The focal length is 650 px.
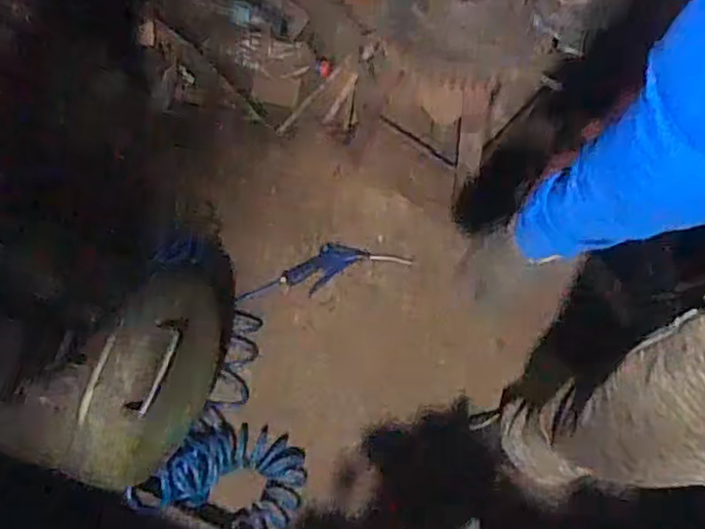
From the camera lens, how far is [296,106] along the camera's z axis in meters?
1.310

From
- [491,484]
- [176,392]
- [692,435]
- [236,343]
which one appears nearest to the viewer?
[692,435]

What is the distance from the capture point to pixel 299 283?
1369 mm

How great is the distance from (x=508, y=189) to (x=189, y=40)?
0.706 metres

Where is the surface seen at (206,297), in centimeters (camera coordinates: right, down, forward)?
(-24.4, 5.5, 108.4)

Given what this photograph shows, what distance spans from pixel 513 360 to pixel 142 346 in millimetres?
752

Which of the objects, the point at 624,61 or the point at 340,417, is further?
the point at 340,417

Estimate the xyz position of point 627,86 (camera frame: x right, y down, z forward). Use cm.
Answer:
(43.8, -28.4, 103.3)

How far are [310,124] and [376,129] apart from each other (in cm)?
14.0

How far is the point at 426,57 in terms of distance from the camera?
3.389ft

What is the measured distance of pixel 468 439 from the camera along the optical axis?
1.245 metres

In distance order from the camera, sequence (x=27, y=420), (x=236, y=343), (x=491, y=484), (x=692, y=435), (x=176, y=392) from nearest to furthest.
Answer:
(x=692, y=435)
(x=27, y=420)
(x=176, y=392)
(x=491, y=484)
(x=236, y=343)

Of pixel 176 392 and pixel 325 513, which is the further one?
pixel 325 513

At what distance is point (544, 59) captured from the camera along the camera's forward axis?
0.987 m

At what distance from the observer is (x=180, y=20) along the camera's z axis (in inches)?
50.64

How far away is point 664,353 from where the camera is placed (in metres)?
0.615

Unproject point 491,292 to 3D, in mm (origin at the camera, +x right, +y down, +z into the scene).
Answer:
(288, 58, 1343)

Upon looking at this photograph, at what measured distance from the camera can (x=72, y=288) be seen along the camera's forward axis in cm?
82.5

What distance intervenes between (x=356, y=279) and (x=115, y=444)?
0.643m

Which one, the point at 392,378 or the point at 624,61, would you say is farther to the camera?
the point at 392,378

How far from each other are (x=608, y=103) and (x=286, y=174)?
2.185 feet

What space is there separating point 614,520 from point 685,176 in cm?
83.2

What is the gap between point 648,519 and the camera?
3.563 feet
